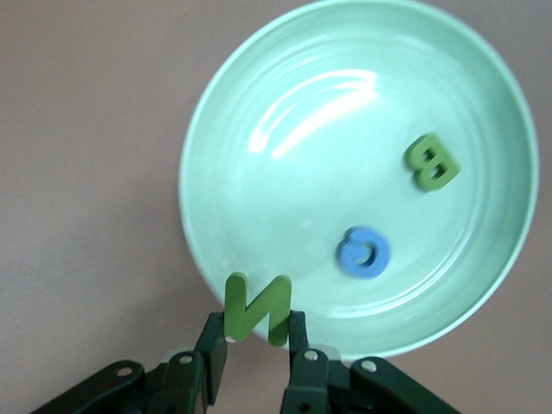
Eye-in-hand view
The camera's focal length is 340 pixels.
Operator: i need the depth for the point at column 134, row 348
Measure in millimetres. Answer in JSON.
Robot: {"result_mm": 208}
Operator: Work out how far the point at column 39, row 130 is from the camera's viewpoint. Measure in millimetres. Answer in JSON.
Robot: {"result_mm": 189}
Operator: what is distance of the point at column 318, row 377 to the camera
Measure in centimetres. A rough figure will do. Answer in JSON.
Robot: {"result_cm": 10}
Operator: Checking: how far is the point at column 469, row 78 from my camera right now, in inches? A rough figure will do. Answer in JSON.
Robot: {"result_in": 7}
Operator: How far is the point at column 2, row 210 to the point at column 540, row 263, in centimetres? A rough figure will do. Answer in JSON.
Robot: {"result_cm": 34}
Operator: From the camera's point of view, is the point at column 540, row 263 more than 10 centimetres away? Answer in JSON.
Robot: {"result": true}
